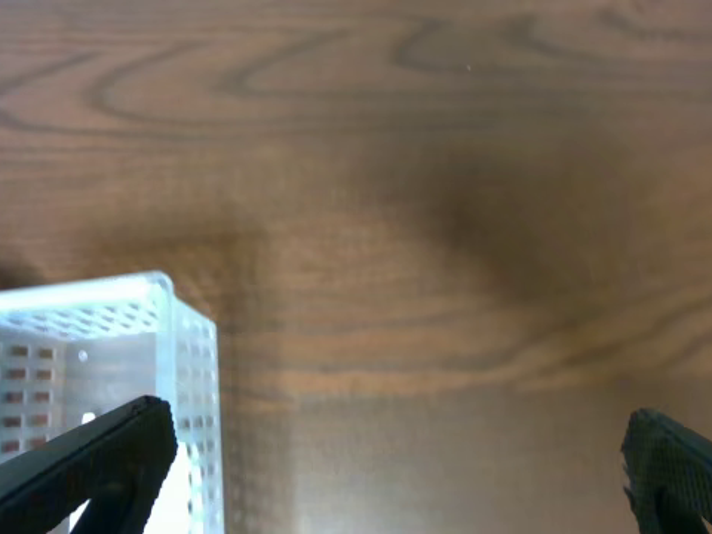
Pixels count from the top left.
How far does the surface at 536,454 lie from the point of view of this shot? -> approx. 289 millimetres
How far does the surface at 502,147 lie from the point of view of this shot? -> approx. 345 millimetres
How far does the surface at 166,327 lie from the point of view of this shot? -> approx. 244 millimetres
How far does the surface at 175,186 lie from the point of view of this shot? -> approx. 362 millimetres
